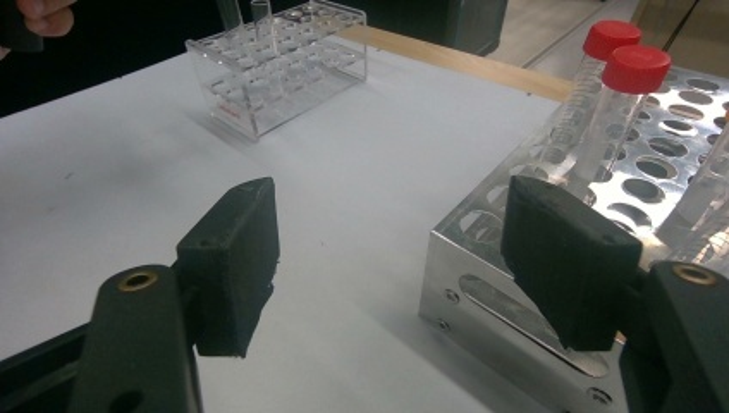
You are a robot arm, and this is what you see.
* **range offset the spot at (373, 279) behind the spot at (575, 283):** 6.3 in.
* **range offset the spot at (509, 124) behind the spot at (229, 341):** 11.0 in.
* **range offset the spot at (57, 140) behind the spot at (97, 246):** 3.7 in.
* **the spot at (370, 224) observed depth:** 10.6 in.
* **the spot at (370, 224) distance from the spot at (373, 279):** 1.8 in.
